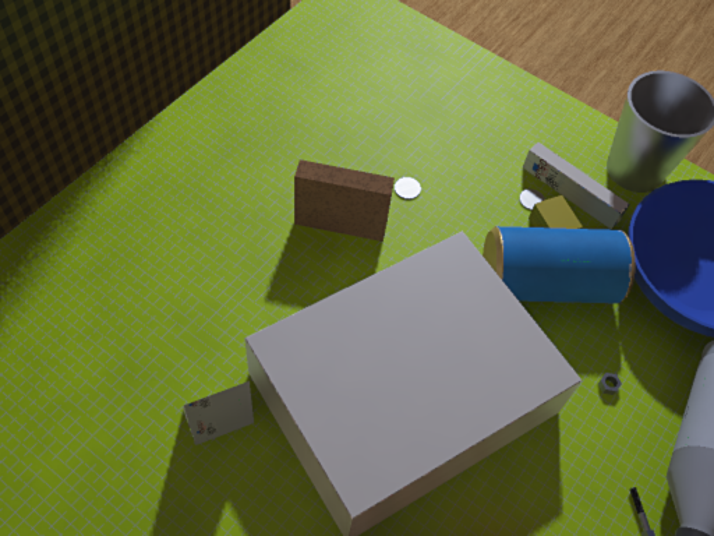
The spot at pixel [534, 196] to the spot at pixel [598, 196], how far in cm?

6.2

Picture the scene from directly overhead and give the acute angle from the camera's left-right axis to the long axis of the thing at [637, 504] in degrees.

81

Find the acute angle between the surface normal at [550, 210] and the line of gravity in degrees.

1

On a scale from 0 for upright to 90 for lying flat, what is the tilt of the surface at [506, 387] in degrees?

90

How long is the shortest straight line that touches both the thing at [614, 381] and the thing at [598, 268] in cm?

6.3

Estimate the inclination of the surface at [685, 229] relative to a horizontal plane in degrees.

34

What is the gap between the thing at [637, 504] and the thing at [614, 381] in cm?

8.2

